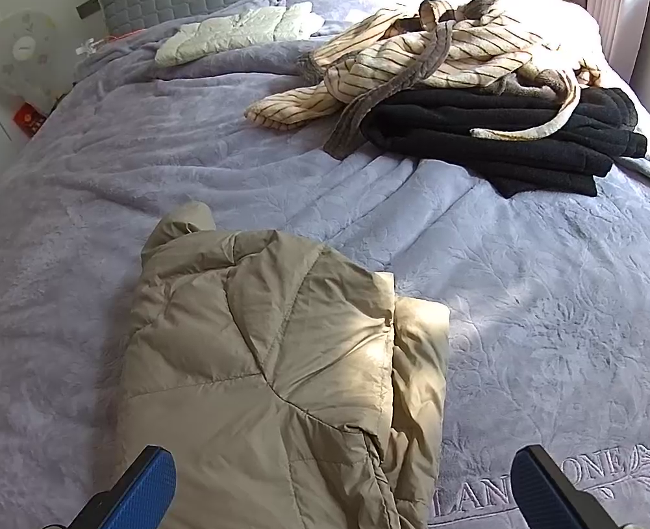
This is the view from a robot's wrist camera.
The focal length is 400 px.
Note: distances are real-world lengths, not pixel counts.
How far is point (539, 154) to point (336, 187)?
roughly 0.288 m

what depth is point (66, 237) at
roughly 0.645 m

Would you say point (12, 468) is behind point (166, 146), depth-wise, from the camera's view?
no

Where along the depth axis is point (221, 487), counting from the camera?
roughly 0.232 m

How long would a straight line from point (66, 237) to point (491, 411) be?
roughly 0.746 m

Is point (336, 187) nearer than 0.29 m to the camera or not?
no

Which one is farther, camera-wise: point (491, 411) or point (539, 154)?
point (539, 154)

